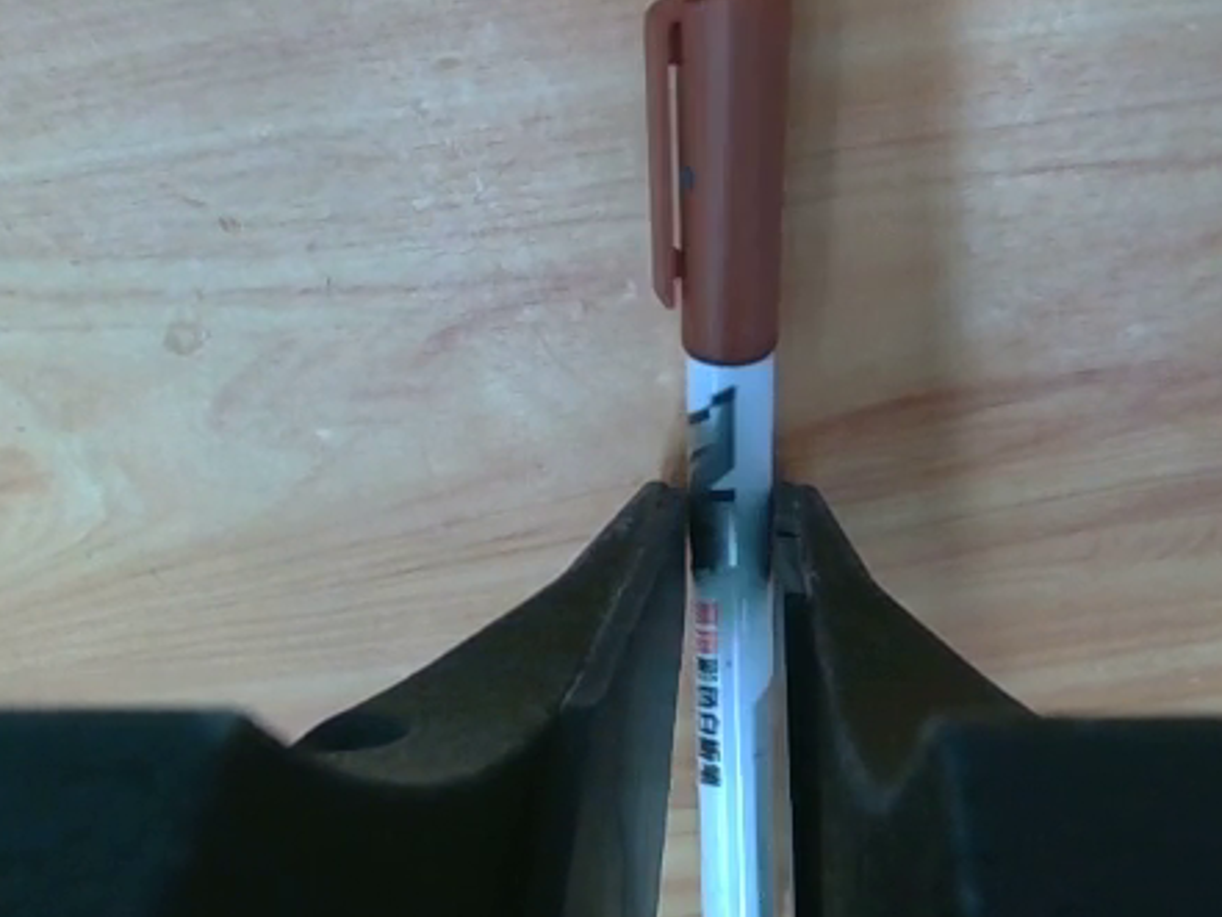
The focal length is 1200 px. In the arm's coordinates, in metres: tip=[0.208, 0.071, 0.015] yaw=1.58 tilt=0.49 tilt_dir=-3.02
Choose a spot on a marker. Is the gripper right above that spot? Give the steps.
Marker: at (713, 26)
Spot straight below the gripper: (733, 508)
Gap right in the picture ≈ 0.001 m
Gap up in the picture ≈ 0.060 m
Picture right, in the arm's axes = (cos(yaw), sin(yaw)) = (cos(1.58), sin(1.58)) = (-0.009, 1.000)
Picture up, in the arm's axes = (-sin(yaw), cos(yaw)) = (-1.000, -0.009)
Move = gap right × picture right + gap up × picture up = 0.001 × (-0.009, 1.000) + 0.060 × (-1.000, -0.009) = (-0.060, 0.000) m
Target = tip + move = (0.208, 0.071) + (-0.060, 0.000) = (0.148, 0.071) m
Length of the move = √((-0.060)² + 0.000²) = 0.060 m
Lined up (within 0.02 m)? 0.060 ≥ 0.02, so no
